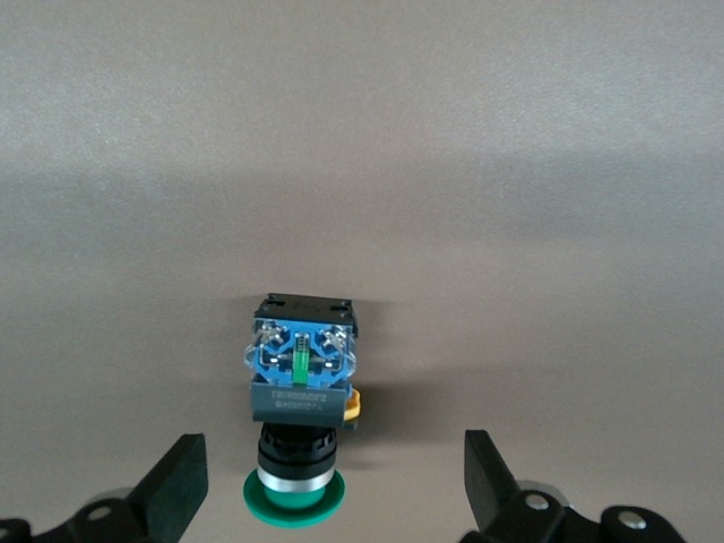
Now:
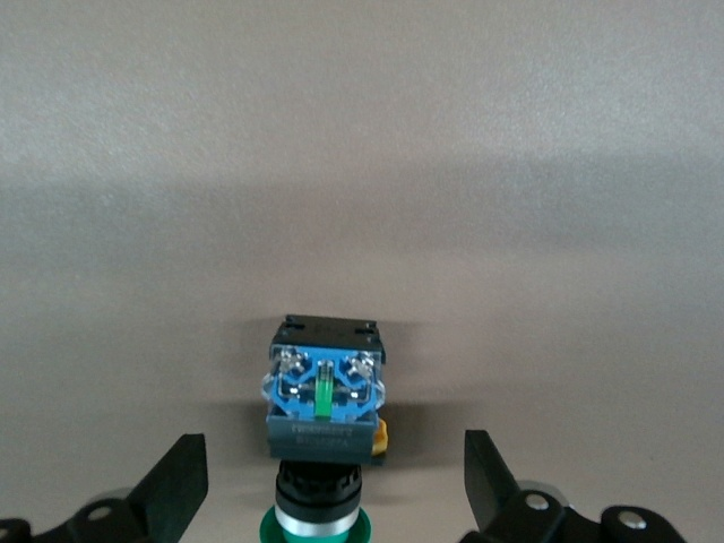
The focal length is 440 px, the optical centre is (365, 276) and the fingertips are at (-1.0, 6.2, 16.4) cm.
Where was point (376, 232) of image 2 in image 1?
[351, 218]
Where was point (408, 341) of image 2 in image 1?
[381, 318]
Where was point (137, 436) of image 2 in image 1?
[132, 405]
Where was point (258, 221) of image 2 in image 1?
[243, 206]
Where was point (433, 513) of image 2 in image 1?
[404, 478]
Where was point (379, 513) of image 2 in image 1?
[354, 476]
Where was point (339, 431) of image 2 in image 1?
[314, 397]
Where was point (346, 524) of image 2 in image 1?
[322, 482]
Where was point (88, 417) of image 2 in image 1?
[86, 388]
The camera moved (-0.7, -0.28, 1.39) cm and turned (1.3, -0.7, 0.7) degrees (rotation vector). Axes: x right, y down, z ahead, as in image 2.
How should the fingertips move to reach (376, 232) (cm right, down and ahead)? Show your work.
Same point in image 1: (351, 218)
Lens distortion: small
With the camera's turn undone = (351, 218) rotated by (-1.3, 0.7, -0.7) degrees = (356, 228)
Parallax in x = 356 - 376 = -20 px
Pixels from centre = 356 - 365 = -9 px
Depth = (focal length * move right - pixels from centre * move ahead) / parallax = (440 * (-0.7) - (-9) * 1.39) / (-20) = (-308 - (-12.51)) / (-20) = -295.49 / (-20) = 14.8 cm
Right of the camera = (x - centre x) * depth / focal length = (376 - 365) * 14.8 / 440 = 0.4 cm
Down from the camera = (y - centre y) * depth / focal length = (232 - 276) * 14.8 / 440 = -1.5 cm
Offset = (right, down, depth) - fingertips = (0.4, -1.5, 14.8) - (-1.0, 6.2, 16.4) = (1.4, -7.7, -1.6) cm
Would the fingertips close on that exact spot? no
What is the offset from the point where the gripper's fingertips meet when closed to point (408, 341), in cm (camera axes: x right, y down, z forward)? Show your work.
Same point in image 1: (381, 318)
Lens distortion: small
With the camera's turn undone = (381, 318) rotated by (-1.3, 0.7, -0.7) degrees = (387, 328)
Parallax in x = 387 - 408 = -21 px
Pixels from centre = 387 - 365 = 22 px
Depth = (focal length * move right - pixels from centre * move ahead) / parallax = (440 * (-0.7) - 22 * 1.39) / (-21) = (-308 - 30.58) / (-21) = -338.58 / (-21) = 16.1 cm
Right of the camera = (x - centre x) * depth / focal length = (408 - 365) * 16.1 / 440 = 1.6 cm
Down from the camera = (y - centre y) * depth / focal length = (341 - 276) * 16.1 / 440 = 2.4 cm
Offset = (right, down, depth) - fingertips = (1.6, 2.4, 16.1) - (-1.0, 6.2, 16.4) = (2.6, -3.8, -0.3) cm
Would the fingertips close on that exact spot? no
